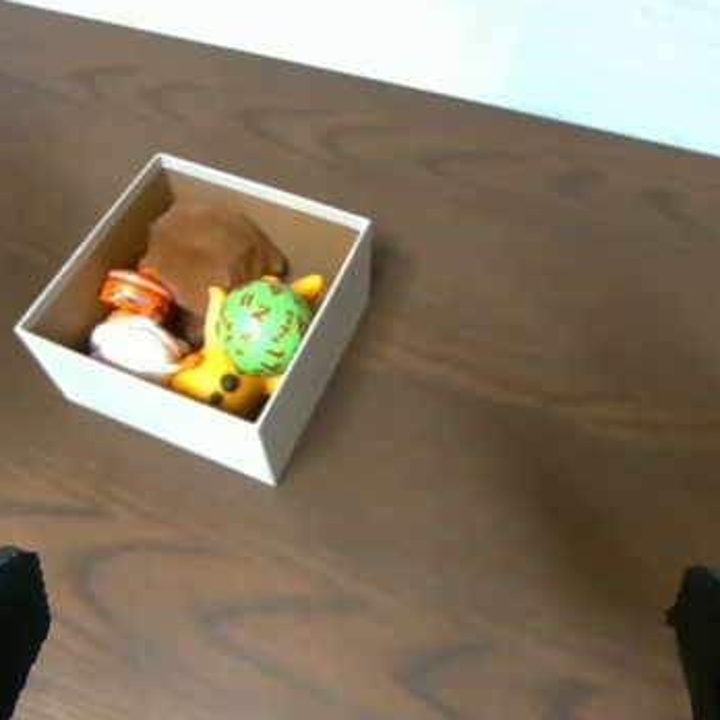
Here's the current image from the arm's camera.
**Question:** How far is the green numbered ball beyond where the jaws currently end, along the gripper axis? Measure in cm. Round it. Number only.
**Answer:** 33

**Question:** How much left-right adjustment before the fingers are lined up with the green numbered ball? Measure in cm. Round it. Number only. Positive means right.
**Answer:** -6

